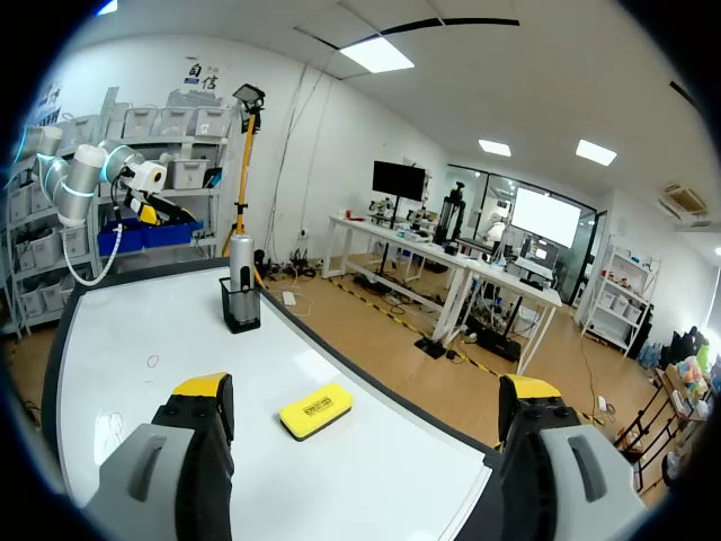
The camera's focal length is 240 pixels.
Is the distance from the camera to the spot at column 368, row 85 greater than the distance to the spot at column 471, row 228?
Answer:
No.
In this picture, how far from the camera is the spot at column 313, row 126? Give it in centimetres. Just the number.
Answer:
250
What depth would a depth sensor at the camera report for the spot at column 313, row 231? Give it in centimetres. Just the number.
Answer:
314
